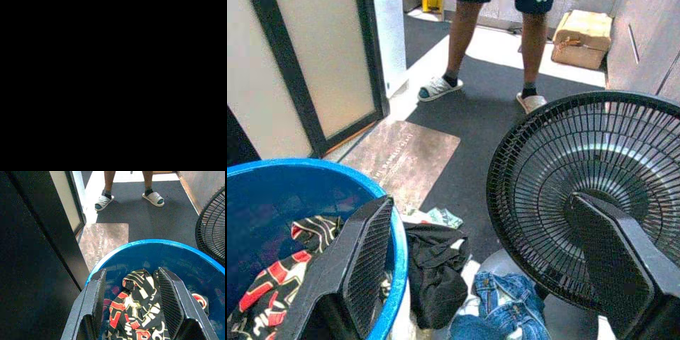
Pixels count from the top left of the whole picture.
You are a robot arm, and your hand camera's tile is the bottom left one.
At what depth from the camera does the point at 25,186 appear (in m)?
0.214

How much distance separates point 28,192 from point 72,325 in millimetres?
232

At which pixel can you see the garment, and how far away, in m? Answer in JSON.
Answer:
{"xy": [139, 302], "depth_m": 0.419}

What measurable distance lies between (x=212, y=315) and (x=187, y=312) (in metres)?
0.347

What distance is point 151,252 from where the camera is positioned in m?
0.385

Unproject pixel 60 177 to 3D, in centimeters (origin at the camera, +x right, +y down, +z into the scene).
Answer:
(-31.3, -46.4, 84.0)

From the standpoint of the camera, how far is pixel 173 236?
1.068m

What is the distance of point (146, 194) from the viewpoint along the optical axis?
1.354 m

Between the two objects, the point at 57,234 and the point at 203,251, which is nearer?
the point at 57,234

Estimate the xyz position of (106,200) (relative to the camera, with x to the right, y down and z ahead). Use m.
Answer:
(-0.064, -0.527, 1.335)

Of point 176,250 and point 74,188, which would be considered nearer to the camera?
point 176,250

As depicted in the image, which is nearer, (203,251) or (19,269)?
(19,269)

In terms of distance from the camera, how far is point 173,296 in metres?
0.079

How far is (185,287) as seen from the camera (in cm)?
7.8

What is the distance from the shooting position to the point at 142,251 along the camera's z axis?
37.9 cm

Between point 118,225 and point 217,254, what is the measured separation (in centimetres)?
78.5

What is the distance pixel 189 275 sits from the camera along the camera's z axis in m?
0.382

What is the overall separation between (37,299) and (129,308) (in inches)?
10.53
